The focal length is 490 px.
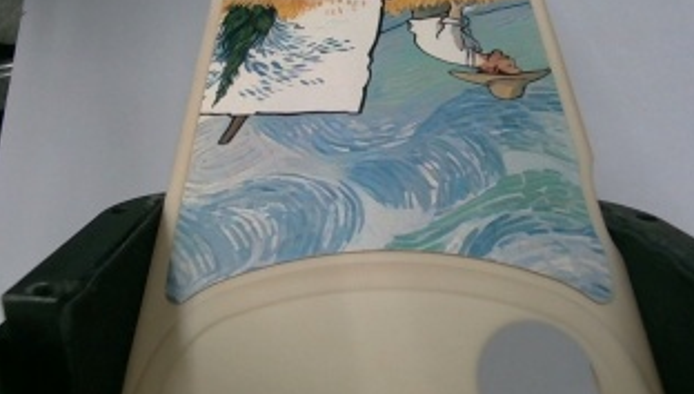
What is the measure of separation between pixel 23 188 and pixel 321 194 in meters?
0.21

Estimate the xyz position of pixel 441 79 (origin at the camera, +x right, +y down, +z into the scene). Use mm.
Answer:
(17, -22, 89)

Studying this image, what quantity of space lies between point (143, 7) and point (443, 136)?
262 millimetres

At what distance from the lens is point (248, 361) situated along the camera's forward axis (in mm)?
64

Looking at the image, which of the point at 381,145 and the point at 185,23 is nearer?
the point at 381,145

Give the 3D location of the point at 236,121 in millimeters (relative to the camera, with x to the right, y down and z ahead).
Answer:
(-20, -14, 86)

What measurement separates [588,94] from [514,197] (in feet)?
0.64

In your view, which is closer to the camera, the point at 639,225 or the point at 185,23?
the point at 639,225

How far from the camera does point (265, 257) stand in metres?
0.07

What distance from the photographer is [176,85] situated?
251 mm

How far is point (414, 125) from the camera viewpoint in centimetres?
8.3

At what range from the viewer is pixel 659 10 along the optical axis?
26.3cm

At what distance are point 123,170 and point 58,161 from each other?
0.116ft

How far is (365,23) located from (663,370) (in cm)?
7.7

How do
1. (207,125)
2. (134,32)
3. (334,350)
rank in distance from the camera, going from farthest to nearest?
1. (134,32)
2. (207,125)
3. (334,350)

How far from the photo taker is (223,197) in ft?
0.26

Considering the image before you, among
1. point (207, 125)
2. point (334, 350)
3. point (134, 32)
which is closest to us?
point (334, 350)

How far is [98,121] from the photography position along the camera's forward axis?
0.794ft

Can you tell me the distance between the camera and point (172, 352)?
65mm

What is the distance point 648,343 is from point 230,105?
7.6 centimetres

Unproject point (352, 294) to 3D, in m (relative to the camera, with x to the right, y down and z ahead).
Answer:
(0.001, 0.014, 0.069)

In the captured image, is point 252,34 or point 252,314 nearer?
point 252,314

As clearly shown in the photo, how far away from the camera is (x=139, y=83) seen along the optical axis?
0.25m
